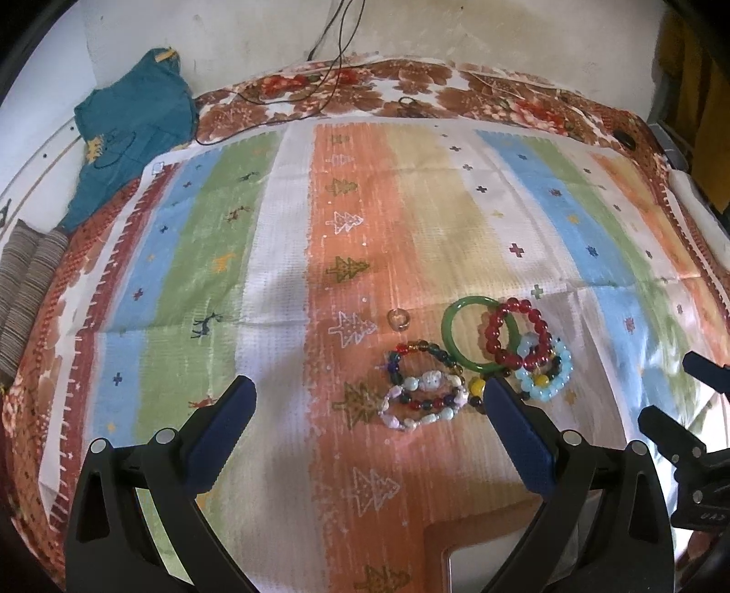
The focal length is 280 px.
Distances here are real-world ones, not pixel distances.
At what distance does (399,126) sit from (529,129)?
33.7 cm

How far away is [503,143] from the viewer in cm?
44.1

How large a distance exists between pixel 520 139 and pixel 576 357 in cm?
48.0

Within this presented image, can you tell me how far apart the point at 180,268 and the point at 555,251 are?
1.500ft

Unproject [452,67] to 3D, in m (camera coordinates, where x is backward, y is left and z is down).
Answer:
(-0.560, -0.232, -0.656)

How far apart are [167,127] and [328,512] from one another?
0.784 m

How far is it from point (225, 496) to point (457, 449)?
189 mm

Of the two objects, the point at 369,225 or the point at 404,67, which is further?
the point at 404,67

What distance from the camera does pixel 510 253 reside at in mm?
285

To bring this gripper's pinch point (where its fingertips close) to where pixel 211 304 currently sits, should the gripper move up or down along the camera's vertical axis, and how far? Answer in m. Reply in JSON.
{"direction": "up", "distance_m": 0.031}

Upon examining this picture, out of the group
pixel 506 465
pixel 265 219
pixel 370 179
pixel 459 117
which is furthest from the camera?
pixel 459 117

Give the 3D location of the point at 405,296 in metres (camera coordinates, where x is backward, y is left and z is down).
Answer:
(-0.261, -0.034, -0.004)

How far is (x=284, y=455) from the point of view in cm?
18.3

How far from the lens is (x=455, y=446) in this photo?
0.191 m

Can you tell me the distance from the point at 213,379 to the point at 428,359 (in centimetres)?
18.9

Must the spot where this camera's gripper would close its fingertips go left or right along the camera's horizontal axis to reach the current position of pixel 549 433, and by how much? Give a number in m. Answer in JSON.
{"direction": "right", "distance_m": 0.055}

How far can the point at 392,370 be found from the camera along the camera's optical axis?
224 millimetres

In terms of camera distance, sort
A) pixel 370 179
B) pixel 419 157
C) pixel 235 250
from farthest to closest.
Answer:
pixel 419 157
pixel 370 179
pixel 235 250

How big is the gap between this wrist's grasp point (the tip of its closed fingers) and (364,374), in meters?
0.096

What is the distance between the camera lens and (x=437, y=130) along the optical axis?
17.73 inches

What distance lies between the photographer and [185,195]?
36.6 cm

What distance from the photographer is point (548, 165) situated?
41.0 cm

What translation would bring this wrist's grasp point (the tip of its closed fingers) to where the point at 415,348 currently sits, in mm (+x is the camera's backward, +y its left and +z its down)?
(-104, -39, 6)

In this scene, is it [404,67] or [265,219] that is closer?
[265,219]

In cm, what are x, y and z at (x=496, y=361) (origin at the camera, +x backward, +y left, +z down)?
(-22.3, -11.0, 5.2)

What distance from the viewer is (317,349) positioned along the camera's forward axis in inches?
9.18
